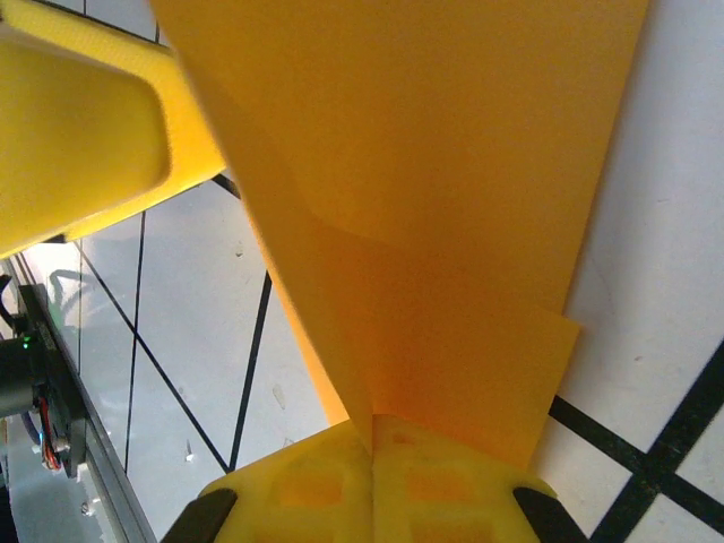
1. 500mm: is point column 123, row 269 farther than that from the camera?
no
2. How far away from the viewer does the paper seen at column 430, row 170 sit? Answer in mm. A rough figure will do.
83mm
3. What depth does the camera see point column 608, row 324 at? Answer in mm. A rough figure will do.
68mm
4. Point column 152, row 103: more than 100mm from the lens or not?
no
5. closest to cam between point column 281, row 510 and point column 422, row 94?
point column 281, row 510
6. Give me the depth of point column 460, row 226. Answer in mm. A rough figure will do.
82mm
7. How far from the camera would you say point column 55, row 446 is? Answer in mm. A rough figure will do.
342mm
